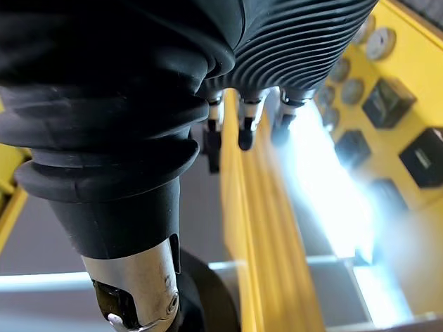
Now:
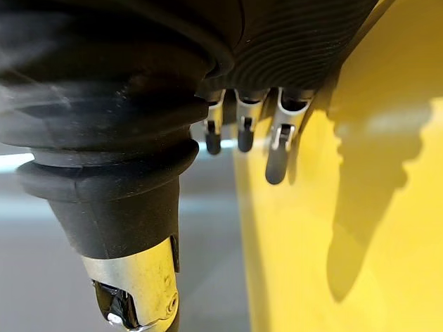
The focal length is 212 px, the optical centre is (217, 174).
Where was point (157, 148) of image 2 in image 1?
on the gripper
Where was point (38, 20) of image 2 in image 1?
on the gripper
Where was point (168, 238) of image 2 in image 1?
on the gripper
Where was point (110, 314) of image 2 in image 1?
on the gripper
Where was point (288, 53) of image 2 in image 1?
on the gripper
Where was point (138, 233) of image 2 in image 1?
on the gripper
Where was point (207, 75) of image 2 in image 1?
on the gripper
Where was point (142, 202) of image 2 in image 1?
on the gripper
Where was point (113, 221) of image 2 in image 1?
on the gripper
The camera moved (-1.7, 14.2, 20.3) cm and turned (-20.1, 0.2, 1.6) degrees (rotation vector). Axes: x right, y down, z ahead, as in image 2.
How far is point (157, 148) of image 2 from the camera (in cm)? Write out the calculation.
In image 1: it moves with the camera, so can't triangulate
Depth by eye ≈ 6.1 cm
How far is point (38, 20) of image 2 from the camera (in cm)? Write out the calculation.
In image 1: it moves with the camera, so can't triangulate
Depth by eye ≈ 3.6 cm
